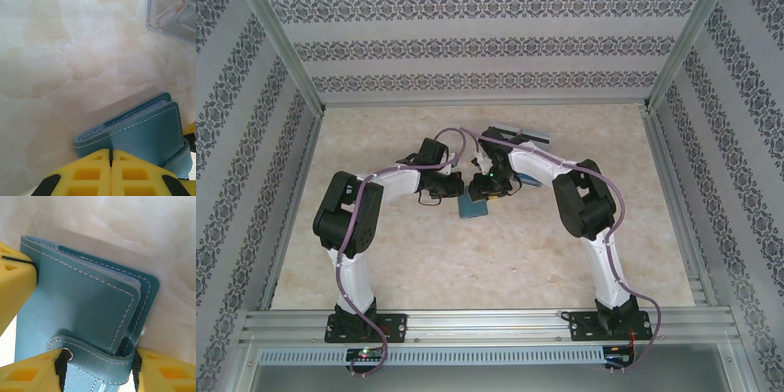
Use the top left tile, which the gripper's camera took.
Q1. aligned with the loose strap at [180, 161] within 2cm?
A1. Nope

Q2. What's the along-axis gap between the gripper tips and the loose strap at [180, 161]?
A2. 16mm

